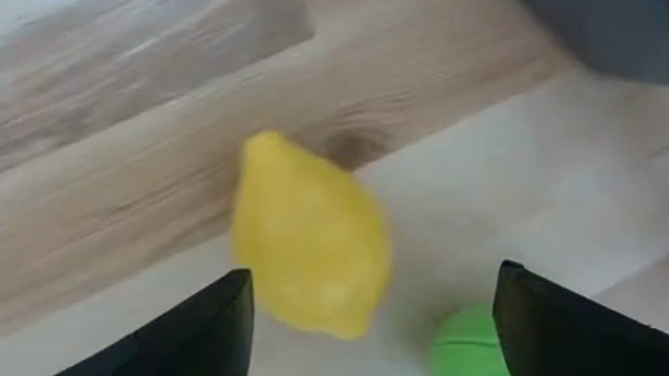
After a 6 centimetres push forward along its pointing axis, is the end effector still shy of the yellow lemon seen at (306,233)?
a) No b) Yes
a)
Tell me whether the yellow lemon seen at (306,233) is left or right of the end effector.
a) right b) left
b)
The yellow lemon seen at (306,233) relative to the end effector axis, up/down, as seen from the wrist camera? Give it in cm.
up 0.2 centimetres
